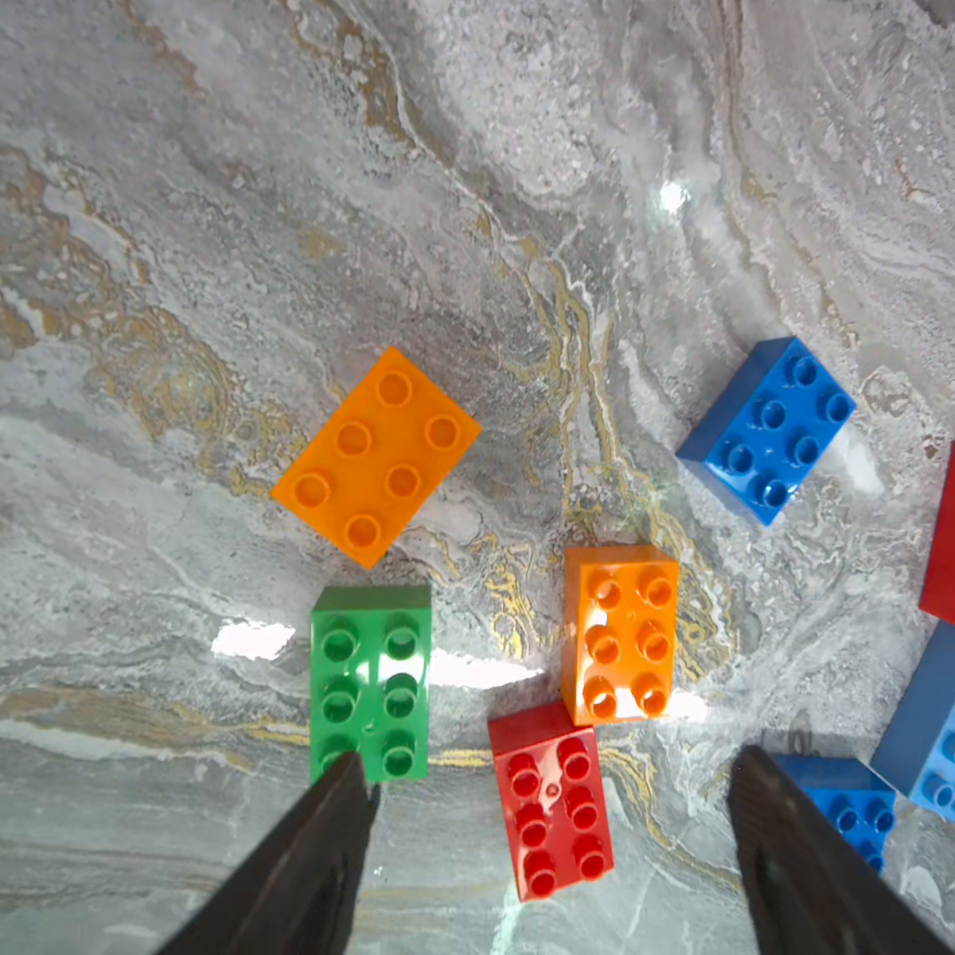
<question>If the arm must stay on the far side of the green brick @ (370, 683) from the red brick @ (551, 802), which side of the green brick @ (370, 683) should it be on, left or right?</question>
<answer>left</answer>
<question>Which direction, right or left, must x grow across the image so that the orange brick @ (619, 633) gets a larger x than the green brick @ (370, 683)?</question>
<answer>right</answer>
